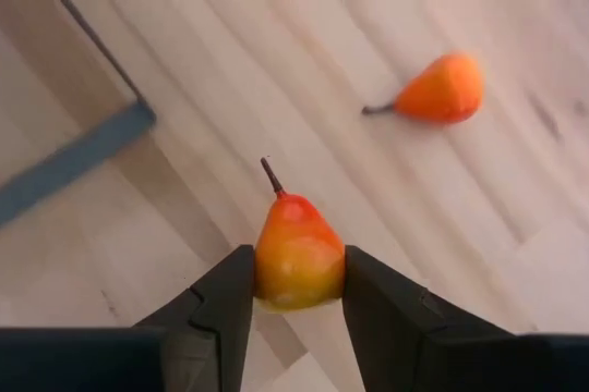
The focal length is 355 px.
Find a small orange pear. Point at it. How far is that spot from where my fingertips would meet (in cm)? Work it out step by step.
Where the fingertips would meet: at (304, 258), depth ≈ 10.9 cm
Small orange pear: at (298, 253), depth ≈ 10.3 cm
Ahead = object depth − fingertip depth = 10.3 − 10.9 = -0.6 cm
Right of the fingertips ≈ -0.2 cm
Down from the fingertips ≈ -0.3 cm
Distance = √(ahead² + right² + down²) = √((-0.6)² + (-0.2)² + (-0.3)²) = 0.7 cm
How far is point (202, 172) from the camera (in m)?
0.165
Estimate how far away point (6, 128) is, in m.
0.161
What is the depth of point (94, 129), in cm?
16.3
